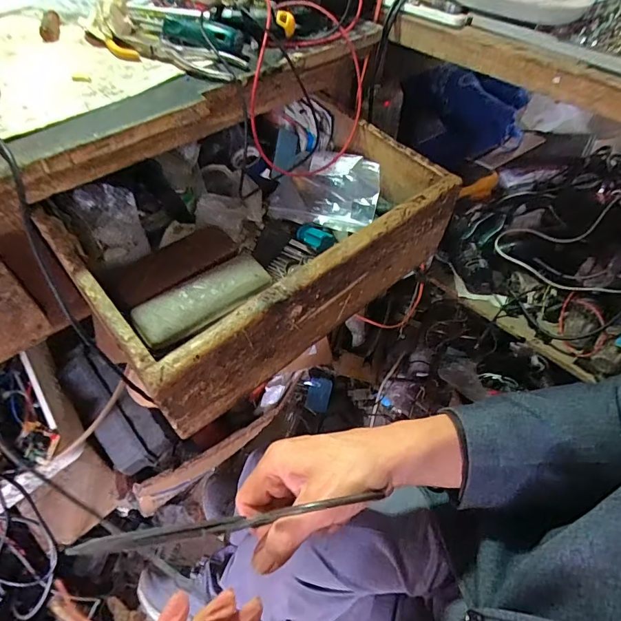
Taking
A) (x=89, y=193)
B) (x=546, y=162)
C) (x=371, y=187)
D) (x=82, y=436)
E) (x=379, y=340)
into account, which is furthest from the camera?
(x=379, y=340)

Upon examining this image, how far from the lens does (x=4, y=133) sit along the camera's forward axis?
37.2 cm

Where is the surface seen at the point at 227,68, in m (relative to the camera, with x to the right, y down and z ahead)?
(-0.086, -0.250, 0.444)

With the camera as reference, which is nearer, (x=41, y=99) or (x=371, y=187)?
(x=41, y=99)

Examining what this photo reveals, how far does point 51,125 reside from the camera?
1.245 feet

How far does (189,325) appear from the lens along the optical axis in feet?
1.43

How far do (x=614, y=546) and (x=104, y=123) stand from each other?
1.598ft

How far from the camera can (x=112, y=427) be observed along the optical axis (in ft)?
2.42

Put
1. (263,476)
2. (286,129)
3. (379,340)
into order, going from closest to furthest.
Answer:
1. (263,476)
2. (286,129)
3. (379,340)

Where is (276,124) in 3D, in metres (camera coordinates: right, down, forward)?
(-0.049, -0.265, 0.614)

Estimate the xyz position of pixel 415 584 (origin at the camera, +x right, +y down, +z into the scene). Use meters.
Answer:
(0.091, 0.238, 0.373)

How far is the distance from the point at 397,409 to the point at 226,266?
28.55 inches

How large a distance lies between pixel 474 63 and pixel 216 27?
30.2 cm

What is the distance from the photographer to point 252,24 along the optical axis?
1.539ft

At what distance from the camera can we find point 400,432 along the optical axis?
1.067 ft

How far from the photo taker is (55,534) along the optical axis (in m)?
0.74

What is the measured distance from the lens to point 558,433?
32.8 centimetres

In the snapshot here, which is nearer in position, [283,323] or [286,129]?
[283,323]

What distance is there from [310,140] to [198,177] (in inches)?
6.41

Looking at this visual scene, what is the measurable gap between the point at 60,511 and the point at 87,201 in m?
0.59

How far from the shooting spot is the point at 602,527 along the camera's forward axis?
0.24 m

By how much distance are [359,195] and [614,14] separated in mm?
334

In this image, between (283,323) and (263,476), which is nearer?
(263,476)
